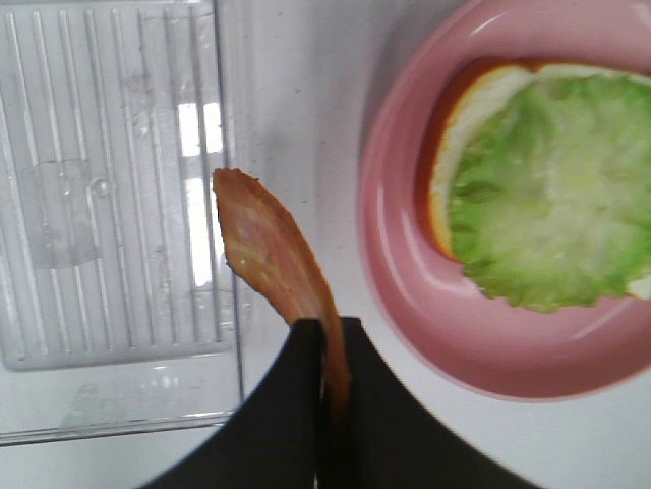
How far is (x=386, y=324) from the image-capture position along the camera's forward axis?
27.8cm

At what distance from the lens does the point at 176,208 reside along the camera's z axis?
24.5 cm

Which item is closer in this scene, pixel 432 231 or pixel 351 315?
pixel 432 231

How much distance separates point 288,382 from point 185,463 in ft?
0.084

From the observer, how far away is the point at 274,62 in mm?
228

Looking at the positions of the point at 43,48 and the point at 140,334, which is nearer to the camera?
the point at 43,48

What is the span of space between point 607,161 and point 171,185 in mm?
201

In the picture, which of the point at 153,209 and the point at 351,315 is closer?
the point at 153,209

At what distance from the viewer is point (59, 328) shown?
10.12 inches

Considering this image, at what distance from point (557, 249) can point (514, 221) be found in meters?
0.028

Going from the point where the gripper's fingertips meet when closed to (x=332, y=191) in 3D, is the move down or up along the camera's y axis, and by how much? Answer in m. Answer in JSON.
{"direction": "up", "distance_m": 0.047}

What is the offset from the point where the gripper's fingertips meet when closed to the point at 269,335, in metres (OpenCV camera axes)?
(-0.029, 0.030, 0.151)

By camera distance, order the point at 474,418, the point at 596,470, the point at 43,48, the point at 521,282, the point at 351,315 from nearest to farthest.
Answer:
the point at 43,48, the point at 521,282, the point at 351,315, the point at 474,418, the point at 596,470

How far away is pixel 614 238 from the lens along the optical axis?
240mm

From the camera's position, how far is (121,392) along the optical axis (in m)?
0.271

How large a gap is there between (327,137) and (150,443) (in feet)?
0.640

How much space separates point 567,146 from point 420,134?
0.063 meters

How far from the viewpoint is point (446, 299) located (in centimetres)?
26.7

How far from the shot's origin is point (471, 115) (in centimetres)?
21.9

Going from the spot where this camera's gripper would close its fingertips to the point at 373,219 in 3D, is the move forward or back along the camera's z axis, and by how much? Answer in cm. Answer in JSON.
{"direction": "forward", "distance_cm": 11.9}

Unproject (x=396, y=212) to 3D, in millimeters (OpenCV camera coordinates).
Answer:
(36, -5, 248)

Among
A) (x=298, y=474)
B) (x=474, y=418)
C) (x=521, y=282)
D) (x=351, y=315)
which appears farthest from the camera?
(x=474, y=418)

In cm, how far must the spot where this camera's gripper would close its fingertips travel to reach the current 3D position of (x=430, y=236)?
13.7

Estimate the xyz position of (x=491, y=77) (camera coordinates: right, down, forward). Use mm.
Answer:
(72, -62, 216)

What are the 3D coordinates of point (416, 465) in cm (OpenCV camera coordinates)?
(1.2, 3.0, 6.3)

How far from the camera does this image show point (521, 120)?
21.6 cm

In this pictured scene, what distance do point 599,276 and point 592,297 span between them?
1.2cm
